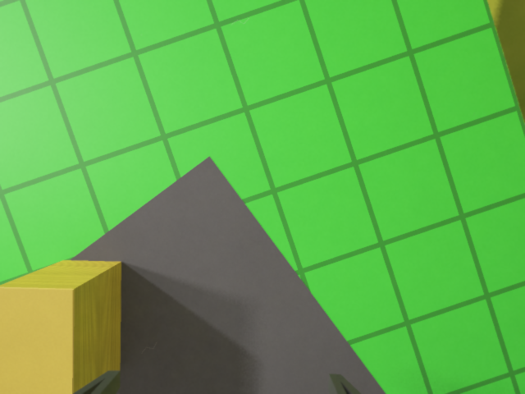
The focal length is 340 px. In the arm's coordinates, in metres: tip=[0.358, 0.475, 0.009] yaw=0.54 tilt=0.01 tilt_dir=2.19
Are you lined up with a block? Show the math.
Block: pixel (60, 327)
Spot straight below the gripper: (238, 299)
Error right in the image ≈ -0.071 m
Error up in the image ≈ 0.004 m
Image right, in the arm's axes = (cos(yaw), sin(yaw)) = (cos(0.54), sin(0.54)) = (0.858, 0.514)
Image up, in the arm's axes = (-sin(yaw), cos(yaw)) = (-0.514, 0.858)
Move = error right × image right + error up × image up = -0.071 × (0.858, 0.514) + 0.004 × (-0.514, 0.858) = (-0.063, -0.033) m
Target = tip + move = (0.358, 0.475) + (-0.063, -0.033) = (0.295, 0.442) m
Distance to move = √((-0.063)² + (-0.033)²) = 0.071 m
Lined up (within 0.02 m)? 0.071 ≥ 0.02, so no
